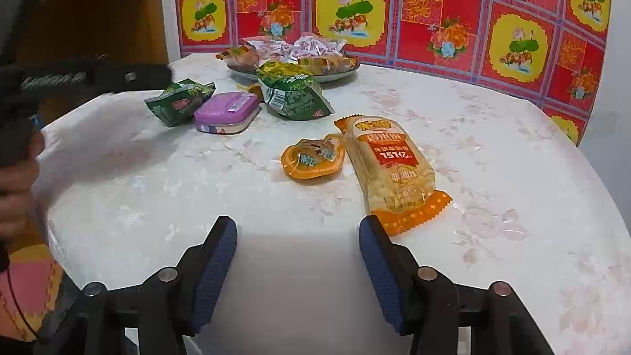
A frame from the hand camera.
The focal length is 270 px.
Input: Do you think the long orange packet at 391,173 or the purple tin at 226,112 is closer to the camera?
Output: The long orange packet
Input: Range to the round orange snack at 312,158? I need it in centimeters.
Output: About 15.6 cm
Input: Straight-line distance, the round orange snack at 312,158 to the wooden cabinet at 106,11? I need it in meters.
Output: About 0.711 m
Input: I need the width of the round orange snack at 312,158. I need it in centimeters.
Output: About 3.9 cm
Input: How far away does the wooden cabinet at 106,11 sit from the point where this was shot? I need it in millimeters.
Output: About 488 mm
